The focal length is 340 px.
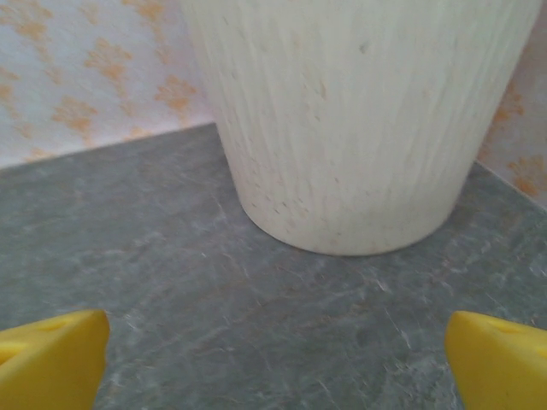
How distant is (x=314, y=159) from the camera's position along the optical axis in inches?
8.30

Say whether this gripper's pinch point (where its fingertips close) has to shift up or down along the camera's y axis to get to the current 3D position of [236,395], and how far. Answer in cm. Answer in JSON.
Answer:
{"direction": "down", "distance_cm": 8.1}

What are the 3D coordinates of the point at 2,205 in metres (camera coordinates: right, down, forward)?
(-0.312, 0.004, 0.377)

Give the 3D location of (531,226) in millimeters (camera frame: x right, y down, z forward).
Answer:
(213, 21, 277)

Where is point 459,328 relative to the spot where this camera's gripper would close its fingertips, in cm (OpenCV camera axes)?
(4.8, -0.2, -0.6)

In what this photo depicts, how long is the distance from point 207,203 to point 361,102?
20.9 cm

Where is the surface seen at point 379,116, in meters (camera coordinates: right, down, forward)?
(0.057, -0.047, 0.183)

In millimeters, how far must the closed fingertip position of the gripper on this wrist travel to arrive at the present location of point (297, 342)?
141

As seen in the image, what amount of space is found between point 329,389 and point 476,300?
0.12 metres

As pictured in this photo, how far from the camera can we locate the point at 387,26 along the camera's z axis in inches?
5.95

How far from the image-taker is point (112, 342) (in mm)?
234

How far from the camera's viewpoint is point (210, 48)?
202 mm

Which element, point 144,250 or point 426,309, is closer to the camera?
point 426,309

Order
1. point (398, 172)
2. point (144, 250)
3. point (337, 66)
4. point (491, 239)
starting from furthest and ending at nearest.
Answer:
1. point (144, 250)
2. point (491, 239)
3. point (398, 172)
4. point (337, 66)

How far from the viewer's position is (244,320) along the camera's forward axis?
237 mm

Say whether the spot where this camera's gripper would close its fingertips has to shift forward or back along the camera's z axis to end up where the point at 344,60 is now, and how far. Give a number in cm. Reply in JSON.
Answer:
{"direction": "forward", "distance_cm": 7.0}

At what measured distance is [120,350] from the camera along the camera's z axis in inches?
8.98

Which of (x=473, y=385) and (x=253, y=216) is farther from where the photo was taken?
(x=253, y=216)

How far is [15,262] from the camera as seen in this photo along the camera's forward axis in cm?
30.4

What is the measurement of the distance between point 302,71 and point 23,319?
0.902 ft

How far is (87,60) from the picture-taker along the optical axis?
43.5 cm

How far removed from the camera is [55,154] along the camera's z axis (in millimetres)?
488

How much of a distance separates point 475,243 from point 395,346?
0.12 metres

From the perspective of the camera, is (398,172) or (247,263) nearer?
(398,172)

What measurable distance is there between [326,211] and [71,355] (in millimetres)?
186

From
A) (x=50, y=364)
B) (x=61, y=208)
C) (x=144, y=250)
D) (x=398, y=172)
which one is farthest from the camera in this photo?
(x=61, y=208)

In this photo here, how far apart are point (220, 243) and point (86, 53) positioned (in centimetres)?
33.1
